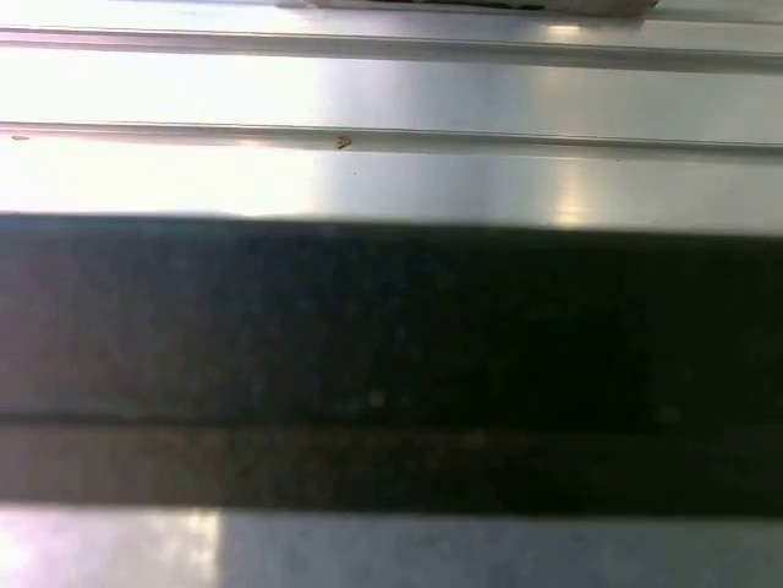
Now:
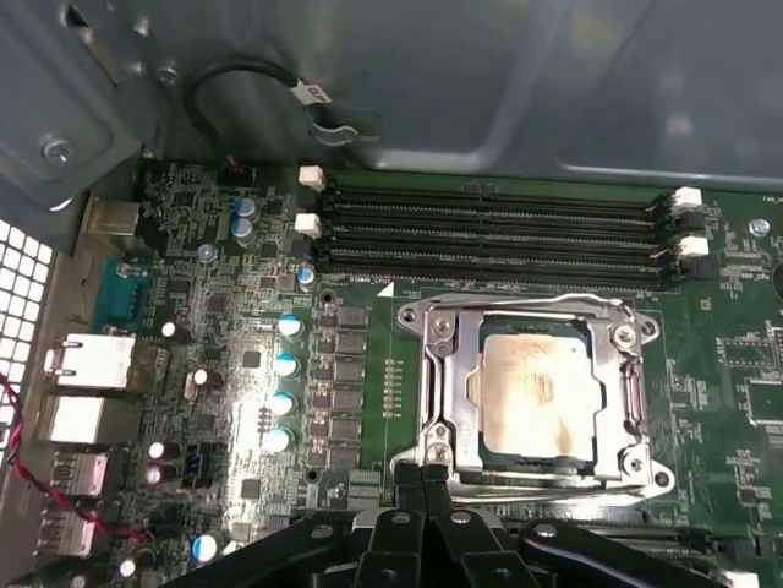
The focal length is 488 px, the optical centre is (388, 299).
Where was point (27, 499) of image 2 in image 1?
out of view
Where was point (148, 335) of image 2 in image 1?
out of view
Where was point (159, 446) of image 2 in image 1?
out of view
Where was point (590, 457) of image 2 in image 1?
out of view
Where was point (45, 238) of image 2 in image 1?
out of view
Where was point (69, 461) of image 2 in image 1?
out of view
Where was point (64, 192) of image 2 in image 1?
out of view
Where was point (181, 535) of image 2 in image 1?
out of view
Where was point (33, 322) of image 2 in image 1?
out of view
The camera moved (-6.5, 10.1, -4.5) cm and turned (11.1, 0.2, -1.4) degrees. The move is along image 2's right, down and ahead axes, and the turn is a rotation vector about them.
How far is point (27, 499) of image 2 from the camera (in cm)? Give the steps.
In image 1: out of view, so can't triangulate
Depth: about 14.5 cm
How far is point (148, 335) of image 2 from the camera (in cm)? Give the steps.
In image 1: out of view, so can't triangulate
Depth: about 18.4 cm
